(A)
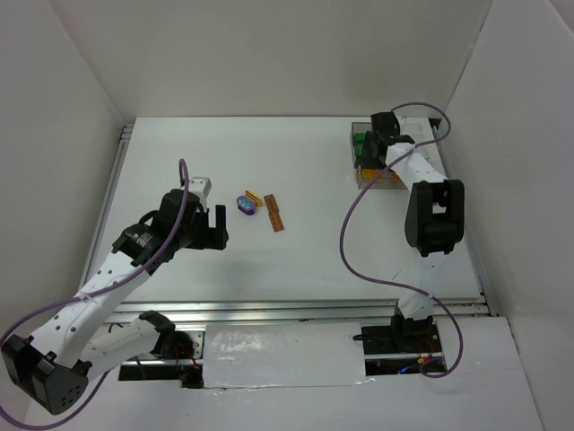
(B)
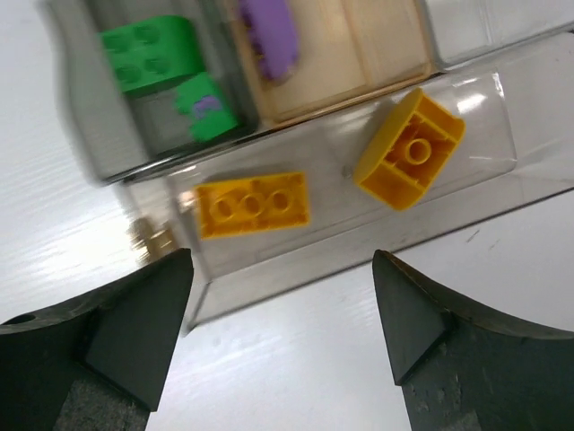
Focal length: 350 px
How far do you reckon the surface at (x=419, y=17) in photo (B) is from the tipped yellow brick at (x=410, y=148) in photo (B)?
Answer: 3.6 inches.
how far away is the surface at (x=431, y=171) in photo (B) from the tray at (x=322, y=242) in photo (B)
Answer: 3.3 inches.
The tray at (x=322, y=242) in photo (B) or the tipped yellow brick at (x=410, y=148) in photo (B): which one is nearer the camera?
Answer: The tipped yellow brick.
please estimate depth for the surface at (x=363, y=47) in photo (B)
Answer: 8.5 inches.
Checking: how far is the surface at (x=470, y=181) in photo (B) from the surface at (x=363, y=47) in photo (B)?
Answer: 4.5 inches.
